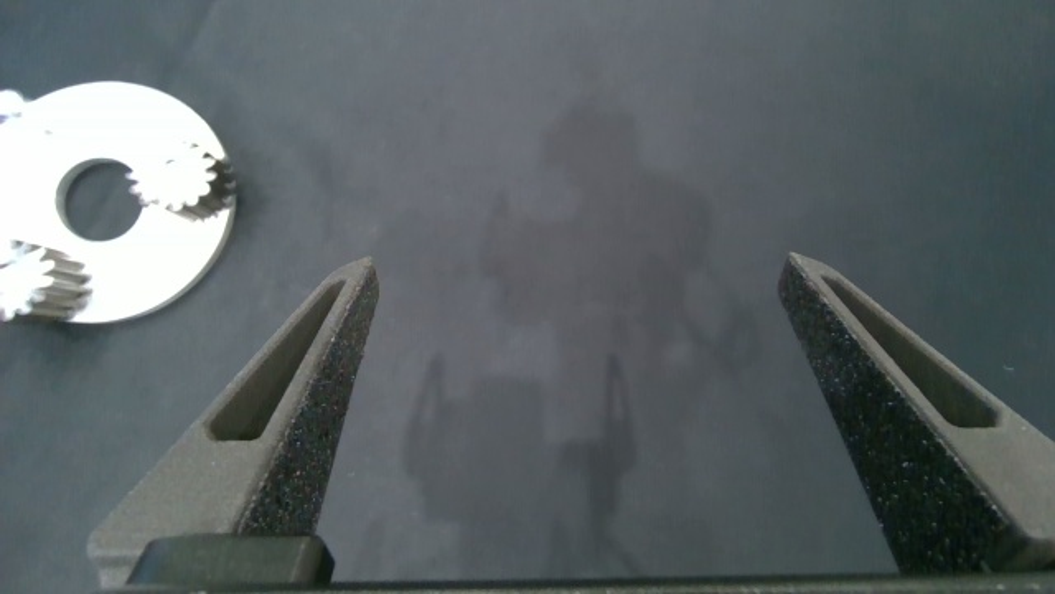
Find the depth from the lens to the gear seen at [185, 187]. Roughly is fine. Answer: Its depth is about 29 centimetres.
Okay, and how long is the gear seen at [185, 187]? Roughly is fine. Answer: around 5 centimetres
